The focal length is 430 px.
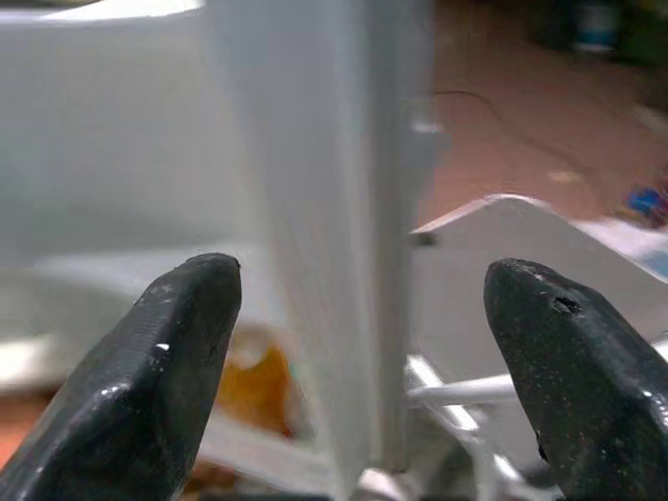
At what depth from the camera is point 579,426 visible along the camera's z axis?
2.62 inches

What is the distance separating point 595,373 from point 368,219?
18.5 centimetres

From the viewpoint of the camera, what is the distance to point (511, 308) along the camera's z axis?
3.54 inches

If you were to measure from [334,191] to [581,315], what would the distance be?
17.0 cm

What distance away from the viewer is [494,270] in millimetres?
104

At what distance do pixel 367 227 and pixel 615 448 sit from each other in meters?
0.193

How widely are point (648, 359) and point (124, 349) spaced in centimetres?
7.6

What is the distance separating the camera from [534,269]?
0.293 ft

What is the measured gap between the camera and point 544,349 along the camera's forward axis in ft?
0.251

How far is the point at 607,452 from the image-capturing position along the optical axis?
0.061 meters

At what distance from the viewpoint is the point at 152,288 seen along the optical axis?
3.03 inches

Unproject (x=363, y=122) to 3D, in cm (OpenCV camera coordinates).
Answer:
(1.2, -6.3, 20.6)

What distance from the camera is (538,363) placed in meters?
0.079

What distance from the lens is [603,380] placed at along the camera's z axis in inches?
2.39

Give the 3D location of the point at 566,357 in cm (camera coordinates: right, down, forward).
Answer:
(3.7, 1.7, 7.0)

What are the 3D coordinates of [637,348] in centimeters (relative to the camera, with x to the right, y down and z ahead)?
(4.4, 1.4, 6.3)

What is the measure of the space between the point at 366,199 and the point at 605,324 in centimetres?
17.5

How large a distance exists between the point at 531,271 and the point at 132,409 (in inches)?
3.02
